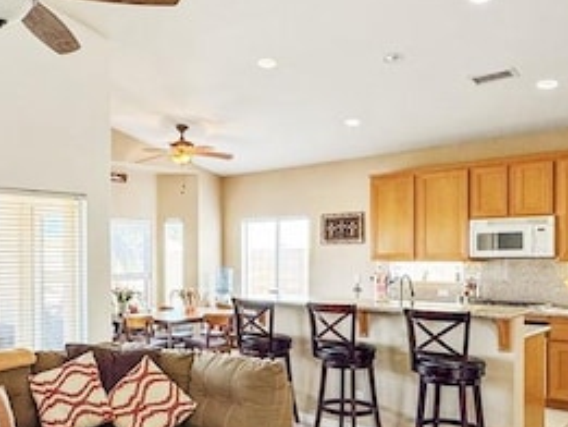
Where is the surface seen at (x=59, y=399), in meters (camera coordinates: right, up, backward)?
(-1.25, -1.03, -3.05)

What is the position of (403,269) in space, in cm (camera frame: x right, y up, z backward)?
(134, -68, -759)

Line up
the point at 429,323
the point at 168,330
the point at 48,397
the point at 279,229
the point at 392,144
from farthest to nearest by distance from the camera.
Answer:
the point at 279,229, the point at 392,144, the point at 168,330, the point at 429,323, the point at 48,397

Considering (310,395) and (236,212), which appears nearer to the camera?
(310,395)

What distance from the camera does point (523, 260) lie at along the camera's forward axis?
6785mm

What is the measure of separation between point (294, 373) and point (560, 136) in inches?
143

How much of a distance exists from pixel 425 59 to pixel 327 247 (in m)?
3.50

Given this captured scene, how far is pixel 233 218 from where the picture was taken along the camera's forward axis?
906 cm

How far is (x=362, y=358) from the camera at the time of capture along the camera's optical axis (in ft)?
14.6

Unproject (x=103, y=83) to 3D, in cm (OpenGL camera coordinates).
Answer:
(-164, 117, -511)

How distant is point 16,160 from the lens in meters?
4.42

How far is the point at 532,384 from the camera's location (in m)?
4.61

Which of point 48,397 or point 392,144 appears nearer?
point 48,397

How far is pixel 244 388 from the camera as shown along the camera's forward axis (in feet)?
10.1

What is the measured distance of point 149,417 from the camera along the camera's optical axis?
3.07m

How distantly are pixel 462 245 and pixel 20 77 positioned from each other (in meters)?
4.86

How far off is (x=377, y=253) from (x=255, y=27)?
369 centimetres

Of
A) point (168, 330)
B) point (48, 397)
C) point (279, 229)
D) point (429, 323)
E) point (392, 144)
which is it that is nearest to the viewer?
point (48, 397)

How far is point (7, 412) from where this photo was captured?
282cm

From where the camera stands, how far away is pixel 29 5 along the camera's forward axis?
6.50ft

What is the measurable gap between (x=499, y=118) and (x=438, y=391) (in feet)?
10.2

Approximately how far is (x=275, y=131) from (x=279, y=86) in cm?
128

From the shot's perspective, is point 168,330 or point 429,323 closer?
point 429,323
